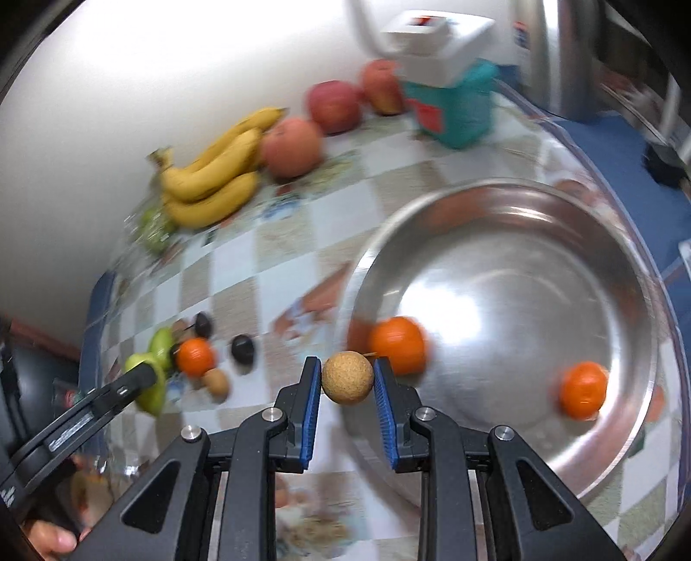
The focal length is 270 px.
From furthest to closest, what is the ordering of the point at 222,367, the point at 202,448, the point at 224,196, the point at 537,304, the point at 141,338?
the point at 141,338
the point at 224,196
the point at 222,367
the point at 537,304
the point at 202,448

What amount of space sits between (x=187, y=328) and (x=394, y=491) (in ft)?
0.889

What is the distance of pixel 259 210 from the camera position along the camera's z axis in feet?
0.945

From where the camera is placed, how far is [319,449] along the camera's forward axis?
17.3 cm

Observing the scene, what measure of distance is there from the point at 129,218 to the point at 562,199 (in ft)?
2.184

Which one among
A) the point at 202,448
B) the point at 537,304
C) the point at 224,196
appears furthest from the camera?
the point at 224,196

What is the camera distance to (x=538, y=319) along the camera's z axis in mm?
148

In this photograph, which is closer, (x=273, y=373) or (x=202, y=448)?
(x=202, y=448)

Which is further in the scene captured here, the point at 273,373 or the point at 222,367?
the point at 222,367

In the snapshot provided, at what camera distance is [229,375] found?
22.6cm

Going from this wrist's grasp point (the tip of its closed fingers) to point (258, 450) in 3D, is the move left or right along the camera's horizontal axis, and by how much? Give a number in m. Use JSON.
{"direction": "left", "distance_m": 0.025}

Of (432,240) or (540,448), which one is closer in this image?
(540,448)

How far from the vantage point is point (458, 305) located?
6.84 inches

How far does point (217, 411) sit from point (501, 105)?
474 millimetres

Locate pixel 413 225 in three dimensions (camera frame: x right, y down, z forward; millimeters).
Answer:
(49, -50, 179)

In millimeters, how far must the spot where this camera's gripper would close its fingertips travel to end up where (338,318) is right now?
47

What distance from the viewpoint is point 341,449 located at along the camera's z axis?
6.62 inches

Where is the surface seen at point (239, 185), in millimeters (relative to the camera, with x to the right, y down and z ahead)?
(-126, -135, 284)

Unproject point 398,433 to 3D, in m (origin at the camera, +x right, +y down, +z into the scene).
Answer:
(0.017, 0.042, 0.073)

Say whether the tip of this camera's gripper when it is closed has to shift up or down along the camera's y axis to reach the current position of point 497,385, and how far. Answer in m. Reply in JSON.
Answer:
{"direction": "down", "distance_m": 0.022}

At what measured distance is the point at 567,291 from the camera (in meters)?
0.143

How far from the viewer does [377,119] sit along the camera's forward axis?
0.933 ft

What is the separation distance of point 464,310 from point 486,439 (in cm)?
11.5

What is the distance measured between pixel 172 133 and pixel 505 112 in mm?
483

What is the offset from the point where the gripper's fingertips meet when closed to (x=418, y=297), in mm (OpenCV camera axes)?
(52, -36, 56)

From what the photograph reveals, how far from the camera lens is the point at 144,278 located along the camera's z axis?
36.3cm

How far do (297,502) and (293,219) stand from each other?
0.263 meters
